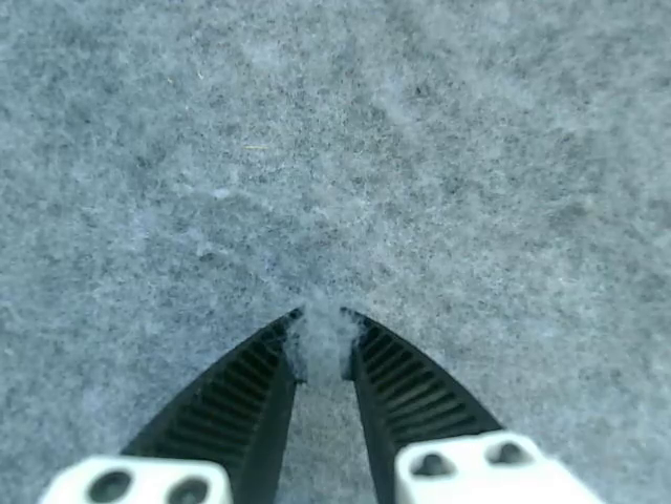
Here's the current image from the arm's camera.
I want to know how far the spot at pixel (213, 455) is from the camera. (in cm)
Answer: 8 cm
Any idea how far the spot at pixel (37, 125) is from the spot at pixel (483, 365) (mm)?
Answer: 145 mm
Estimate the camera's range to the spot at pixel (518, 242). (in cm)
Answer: 13 cm
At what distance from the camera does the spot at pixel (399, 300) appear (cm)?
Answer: 13 cm
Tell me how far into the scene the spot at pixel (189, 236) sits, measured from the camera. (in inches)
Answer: 5 in
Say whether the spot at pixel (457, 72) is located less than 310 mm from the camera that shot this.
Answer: yes
